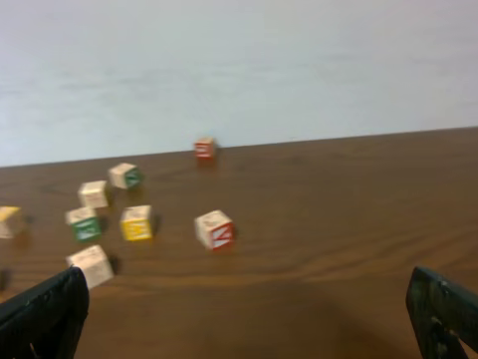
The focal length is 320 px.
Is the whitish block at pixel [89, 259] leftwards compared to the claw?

Yes

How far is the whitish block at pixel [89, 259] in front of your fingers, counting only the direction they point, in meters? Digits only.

0.192

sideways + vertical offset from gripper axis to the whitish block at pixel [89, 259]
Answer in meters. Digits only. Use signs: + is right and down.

-0.158, 0.142

